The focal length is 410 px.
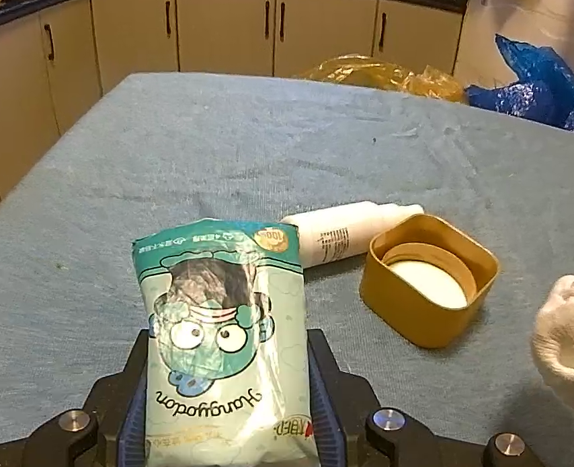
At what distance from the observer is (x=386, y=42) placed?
139.4cm

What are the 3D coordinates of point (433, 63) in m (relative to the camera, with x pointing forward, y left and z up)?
(1.431, -0.579, 0.643)

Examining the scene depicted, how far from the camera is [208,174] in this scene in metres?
0.305

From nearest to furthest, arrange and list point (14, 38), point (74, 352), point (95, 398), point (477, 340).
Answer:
point (95, 398), point (74, 352), point (477, 340), point (14, 38)

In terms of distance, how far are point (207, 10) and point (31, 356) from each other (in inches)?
58.15

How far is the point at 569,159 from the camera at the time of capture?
42.1cm

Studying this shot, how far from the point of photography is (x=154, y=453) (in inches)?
3.30

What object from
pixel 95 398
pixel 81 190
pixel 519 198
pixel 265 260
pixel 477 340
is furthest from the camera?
pixel 519 198

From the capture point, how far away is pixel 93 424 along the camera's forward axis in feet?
0.230

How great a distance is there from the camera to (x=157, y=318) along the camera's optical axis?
0.337 ft

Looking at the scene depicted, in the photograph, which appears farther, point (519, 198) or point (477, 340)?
point (519, 198)

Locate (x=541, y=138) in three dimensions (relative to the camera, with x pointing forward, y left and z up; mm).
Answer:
(461, -339, 122)

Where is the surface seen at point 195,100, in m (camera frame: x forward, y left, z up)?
(0.417, 0.095, 0.142)

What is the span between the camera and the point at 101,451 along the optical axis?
0.067 meters

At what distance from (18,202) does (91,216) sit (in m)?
0.067

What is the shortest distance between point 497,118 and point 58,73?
133.5 centimetres

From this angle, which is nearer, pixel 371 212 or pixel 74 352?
pixel 74 352

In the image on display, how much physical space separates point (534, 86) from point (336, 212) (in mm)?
704

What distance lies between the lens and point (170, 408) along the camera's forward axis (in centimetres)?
8.9

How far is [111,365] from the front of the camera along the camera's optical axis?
0.557ft

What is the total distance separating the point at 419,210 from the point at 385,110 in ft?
0.734

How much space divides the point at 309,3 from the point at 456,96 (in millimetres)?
771

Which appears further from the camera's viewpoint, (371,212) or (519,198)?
(519,198)
